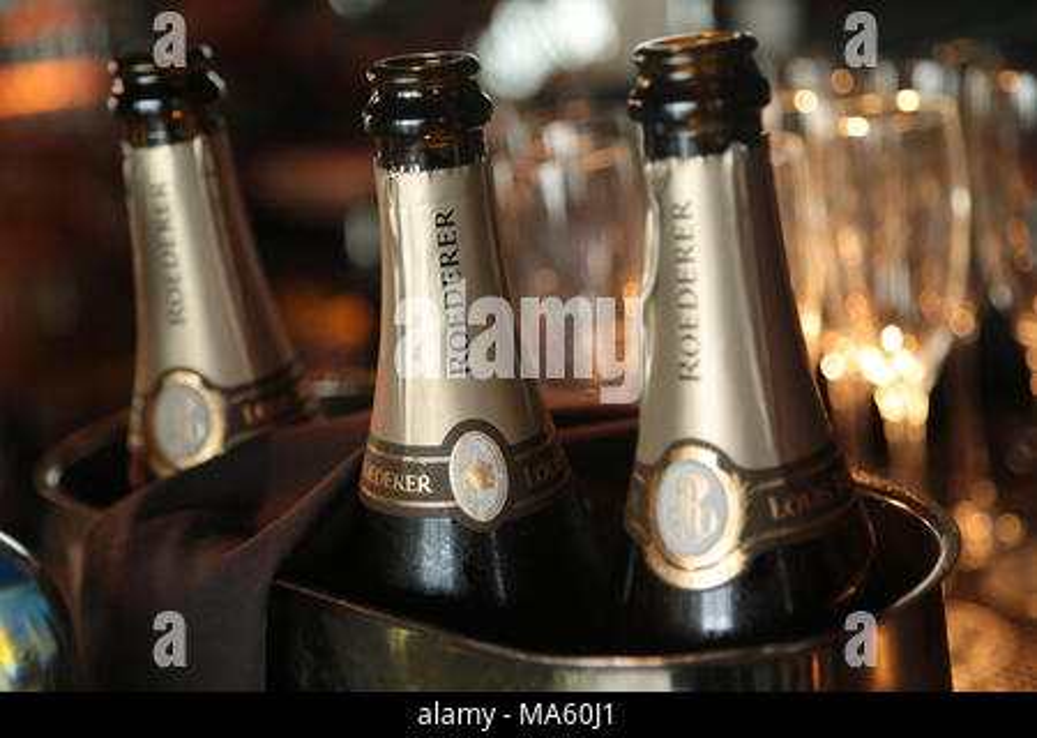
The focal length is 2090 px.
Query: distance camera the metal ice bucket
Result: 452 millimeters
Query: Need to know how much deeper the champagne flute near (899, 247) is than the champagne bottle near (727, 379).
Result: 265 millimeters
Query: Range to the dark cloth napkin?
Result: 503 millimeters
Query: Find the depth of the surface at (438, 132).
Result: 492 millimeters
Query: Camera distance of the surface at (362, 441)?
Result: 556 millimeters
Query: What is the depth value of the surface at (750, 84)?
Result: 464 millimeters
Query: Looking at this photo, what's the depth of the surface at (978, 568)?
Result: 702 millimeters
